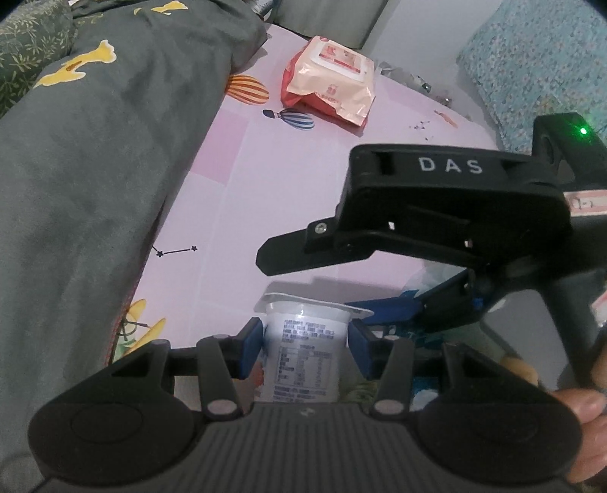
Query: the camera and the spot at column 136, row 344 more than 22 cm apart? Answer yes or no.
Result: no
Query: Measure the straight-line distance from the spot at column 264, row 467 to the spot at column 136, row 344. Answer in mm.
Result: roughly 136 mm
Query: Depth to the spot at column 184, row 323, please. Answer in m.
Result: roughly 0.161 m
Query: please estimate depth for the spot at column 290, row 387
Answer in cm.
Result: roughly 12.7 cm
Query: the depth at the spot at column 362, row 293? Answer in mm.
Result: roughly 221 mm
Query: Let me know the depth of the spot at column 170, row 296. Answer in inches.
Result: roughly 6.4 in
